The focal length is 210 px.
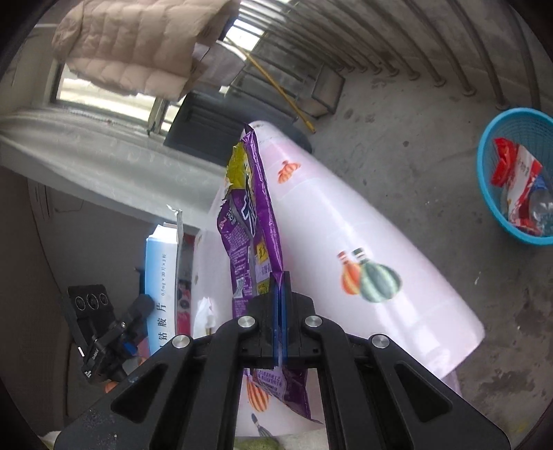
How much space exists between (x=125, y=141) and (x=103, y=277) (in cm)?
239.9

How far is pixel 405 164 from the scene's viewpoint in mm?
609

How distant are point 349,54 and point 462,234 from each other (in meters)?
1.099

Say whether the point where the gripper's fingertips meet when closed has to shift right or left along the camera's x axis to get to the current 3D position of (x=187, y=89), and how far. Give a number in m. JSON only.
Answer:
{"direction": "left", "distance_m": 0.392}

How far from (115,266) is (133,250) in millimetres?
490

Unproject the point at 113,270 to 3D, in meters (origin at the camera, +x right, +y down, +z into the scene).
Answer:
(-2.230, 0.573, 2.127)

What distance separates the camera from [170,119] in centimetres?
132.4

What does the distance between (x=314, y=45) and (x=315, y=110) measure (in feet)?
1.620

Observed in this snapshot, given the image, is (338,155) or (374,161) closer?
(374,161)

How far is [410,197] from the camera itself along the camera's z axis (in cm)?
57.2

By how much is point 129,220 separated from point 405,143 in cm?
235.3

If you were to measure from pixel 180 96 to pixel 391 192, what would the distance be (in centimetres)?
87.7

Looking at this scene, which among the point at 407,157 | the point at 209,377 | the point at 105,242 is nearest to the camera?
the point at 209,377

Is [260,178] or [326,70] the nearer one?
[260,178]

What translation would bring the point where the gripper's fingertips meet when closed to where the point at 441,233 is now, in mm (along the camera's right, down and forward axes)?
(431, -20, 331)

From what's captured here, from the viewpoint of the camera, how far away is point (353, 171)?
2.730 ft

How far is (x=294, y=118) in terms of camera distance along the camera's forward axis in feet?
4.724

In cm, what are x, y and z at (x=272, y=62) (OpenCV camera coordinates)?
(-6.4, -118.9, 119.8)

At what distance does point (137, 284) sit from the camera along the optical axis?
2372mm

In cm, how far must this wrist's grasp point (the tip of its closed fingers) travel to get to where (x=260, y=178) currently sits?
7.1

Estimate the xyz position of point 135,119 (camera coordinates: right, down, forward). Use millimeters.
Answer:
(-1166, -863, 1242)

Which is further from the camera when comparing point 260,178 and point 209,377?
point 260,178

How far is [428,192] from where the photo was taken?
52.0cm

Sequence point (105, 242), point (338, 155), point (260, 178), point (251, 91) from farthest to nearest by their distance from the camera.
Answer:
point (105, 242)
point (251, 91)
point (338, 155)
point (260, 178)

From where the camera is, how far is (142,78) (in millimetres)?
569

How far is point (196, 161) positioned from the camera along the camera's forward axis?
3.351 feet

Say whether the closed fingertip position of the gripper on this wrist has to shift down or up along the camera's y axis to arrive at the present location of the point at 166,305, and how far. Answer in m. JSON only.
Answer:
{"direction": "down", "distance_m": 0.032}
